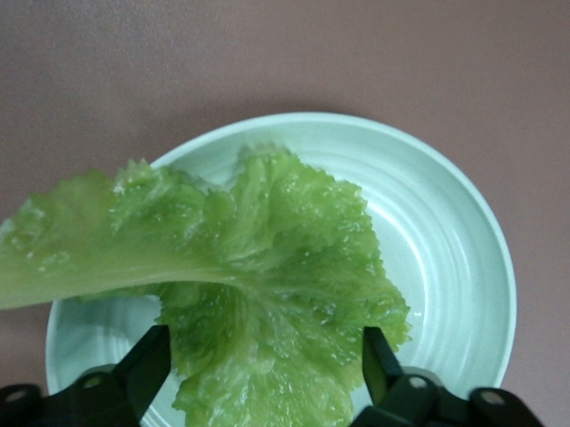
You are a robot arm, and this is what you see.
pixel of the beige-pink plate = can't see any beige-pink plate
